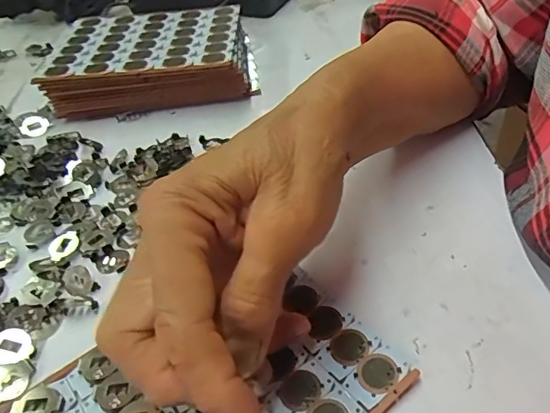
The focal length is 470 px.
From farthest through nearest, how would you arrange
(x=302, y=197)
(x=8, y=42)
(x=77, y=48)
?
(x=8, y=42), (x=77, y=48), (x=302, y=197)

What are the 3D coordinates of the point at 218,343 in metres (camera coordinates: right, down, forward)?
(-0.020, 0.048, 0.168)

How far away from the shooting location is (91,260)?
284 mm

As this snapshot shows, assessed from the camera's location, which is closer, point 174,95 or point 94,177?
point 94,177

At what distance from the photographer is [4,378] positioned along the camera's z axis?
23.3cm

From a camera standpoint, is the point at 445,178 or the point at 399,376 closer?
the point at 399,376

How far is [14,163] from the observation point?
1.149 ft

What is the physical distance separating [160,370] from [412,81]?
19.8 centimetres

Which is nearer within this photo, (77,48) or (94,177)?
(94,177)

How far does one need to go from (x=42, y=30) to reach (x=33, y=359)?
1.404ft

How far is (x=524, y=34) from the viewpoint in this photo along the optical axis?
0.933ft

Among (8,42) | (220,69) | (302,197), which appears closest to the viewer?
(302,197)

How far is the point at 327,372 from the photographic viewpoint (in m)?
0.212

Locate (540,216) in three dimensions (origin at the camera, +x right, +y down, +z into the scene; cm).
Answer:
(13.2, 0.5, 22.6)

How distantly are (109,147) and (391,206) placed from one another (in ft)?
0.698

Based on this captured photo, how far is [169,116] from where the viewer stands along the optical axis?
392 millimetres

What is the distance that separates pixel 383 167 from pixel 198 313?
184 millimetres

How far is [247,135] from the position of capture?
19.1 centimetres

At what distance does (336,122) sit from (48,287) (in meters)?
0.181

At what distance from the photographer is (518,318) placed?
220mm

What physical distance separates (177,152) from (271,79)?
0.121 metres

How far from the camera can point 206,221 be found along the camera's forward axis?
7.05 inches

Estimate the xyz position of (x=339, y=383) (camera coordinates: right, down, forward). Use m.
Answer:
(0.029, 0.079, 0.207)
